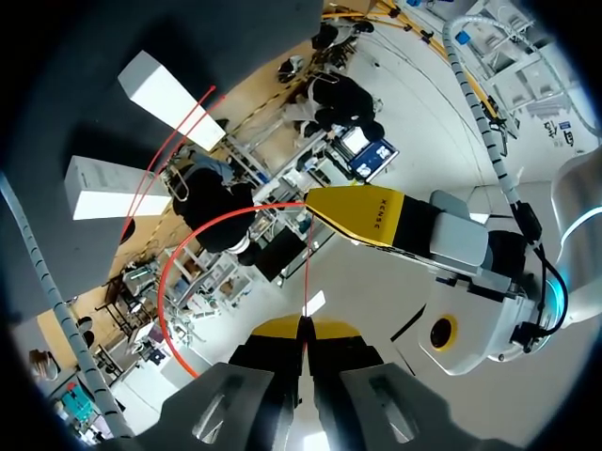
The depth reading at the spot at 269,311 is 4.86 meters.
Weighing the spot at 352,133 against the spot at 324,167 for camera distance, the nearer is the spot at 352,133.
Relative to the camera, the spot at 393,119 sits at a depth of 2.65 meters.
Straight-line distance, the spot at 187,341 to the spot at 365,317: 2.88 meters.
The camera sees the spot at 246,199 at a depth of 1.23 meters.
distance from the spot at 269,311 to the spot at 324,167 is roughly 4.22 meters
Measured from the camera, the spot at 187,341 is 2.52 meters away.
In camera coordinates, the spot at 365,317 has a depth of 2.29 meters.
